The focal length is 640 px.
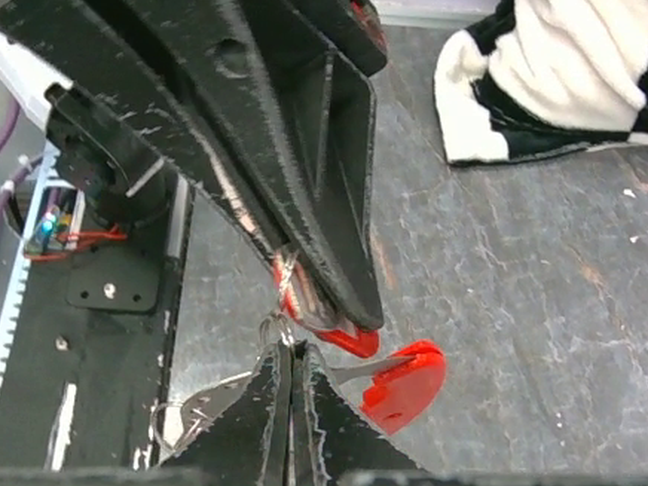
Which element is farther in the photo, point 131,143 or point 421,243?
point 421,243

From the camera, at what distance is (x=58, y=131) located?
1.327 ft

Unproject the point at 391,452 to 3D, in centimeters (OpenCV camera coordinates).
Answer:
(0.9, 2.8, 8.4)

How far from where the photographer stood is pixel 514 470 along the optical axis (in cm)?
45.4

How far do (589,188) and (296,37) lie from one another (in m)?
0.465

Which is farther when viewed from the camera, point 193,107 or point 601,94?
point 601,94

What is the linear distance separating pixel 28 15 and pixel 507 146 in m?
0.490

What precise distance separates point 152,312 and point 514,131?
0.350 metres

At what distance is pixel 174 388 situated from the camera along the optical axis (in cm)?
46.2

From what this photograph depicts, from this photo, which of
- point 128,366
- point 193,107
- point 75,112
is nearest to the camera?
point 193,107

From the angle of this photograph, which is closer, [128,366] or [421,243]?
[128,366]

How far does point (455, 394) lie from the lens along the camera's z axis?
47.7 centimetres

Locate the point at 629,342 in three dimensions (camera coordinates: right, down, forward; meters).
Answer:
(0.240, 0.079, 0.510)

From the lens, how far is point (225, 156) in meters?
0.167

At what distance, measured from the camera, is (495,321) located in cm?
50.9

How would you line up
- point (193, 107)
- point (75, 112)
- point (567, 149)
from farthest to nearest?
point (567, 149), point (75, 112), point (193, 107)

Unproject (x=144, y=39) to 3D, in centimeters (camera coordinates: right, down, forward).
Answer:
(-4.3, -4.9, 15.6)

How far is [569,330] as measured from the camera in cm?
51.0

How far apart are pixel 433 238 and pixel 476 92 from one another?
154 mm

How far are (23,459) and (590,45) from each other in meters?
0.519

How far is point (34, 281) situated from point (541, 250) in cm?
41.0

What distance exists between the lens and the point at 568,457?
46.2 cm

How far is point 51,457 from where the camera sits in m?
0.428
